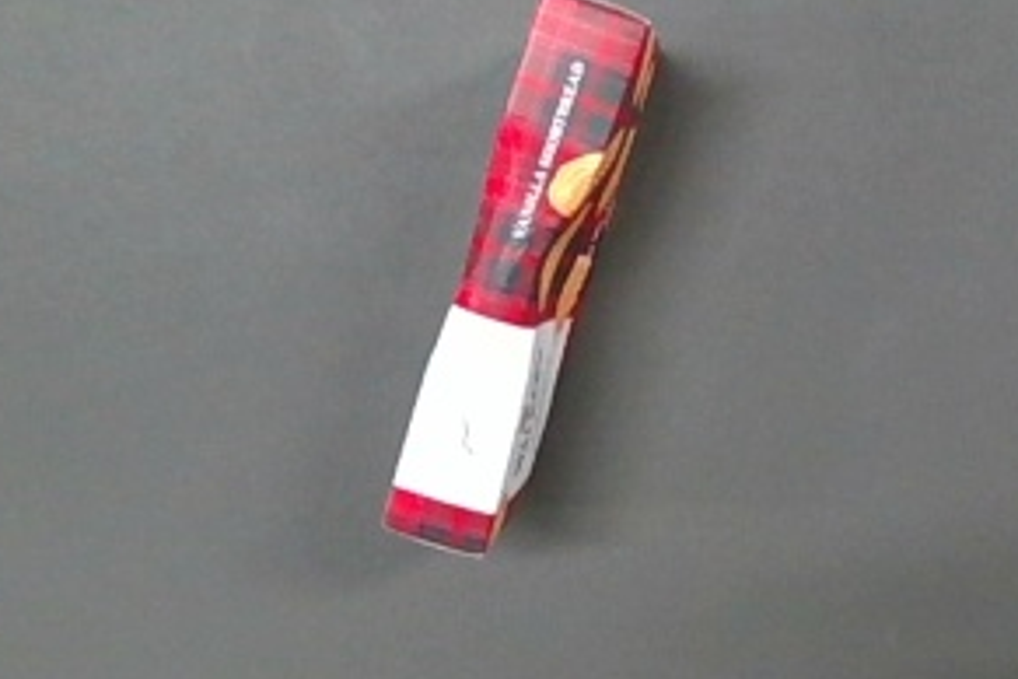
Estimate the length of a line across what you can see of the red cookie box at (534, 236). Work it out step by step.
Real span ≈ 21.8 cm
Endpoints: (440, 545), (606, 3)
Span in the image = √((606 − 440)² + (545 − 3)²) = 567 px
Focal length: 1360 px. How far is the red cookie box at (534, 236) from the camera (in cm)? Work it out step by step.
Depth = focal length × real span / span in the image = 1360 × 21.8 / 567 = 52.3 cm
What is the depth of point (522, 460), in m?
0.58
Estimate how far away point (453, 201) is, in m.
0.60
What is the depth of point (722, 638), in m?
0.63
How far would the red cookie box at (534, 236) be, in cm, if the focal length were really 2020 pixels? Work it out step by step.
Depth = focal length × real span / span in the image = 2020 × 21.8 / 567 = 77.7 cm
